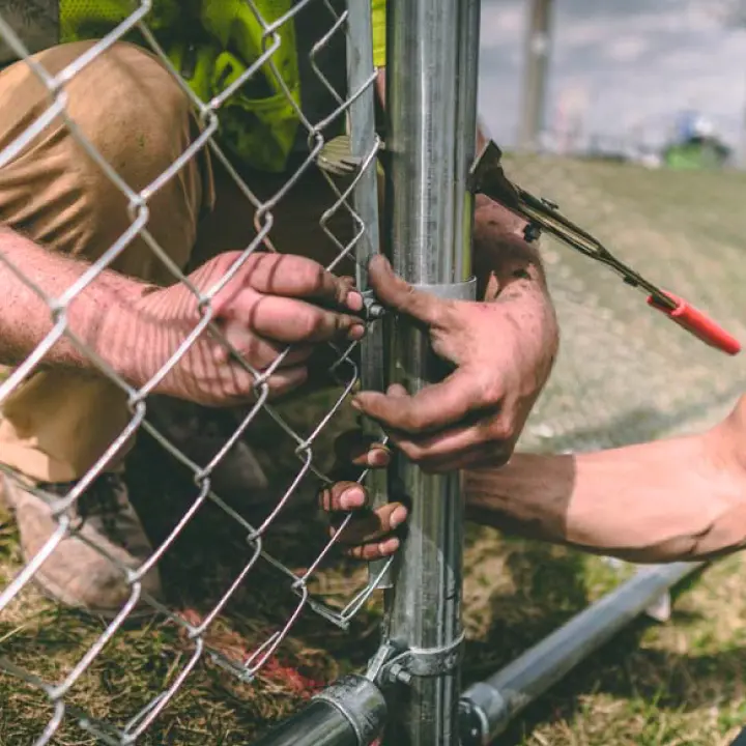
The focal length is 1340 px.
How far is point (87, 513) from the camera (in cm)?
137.3
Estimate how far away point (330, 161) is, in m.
1.006
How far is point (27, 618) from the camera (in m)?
1.320
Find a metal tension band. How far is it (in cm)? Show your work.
Position in the image: (424, 662)
Opposite edges: (380, 675), (462, 651)
Apparent size = √((462 - 380)² + (675 - 651)²) = 85 px
Actual size ≈ 7.0 cm
Distance = focal length × actual size / apparent size = 1340 × 7.0 / 85 = 110.4 cm
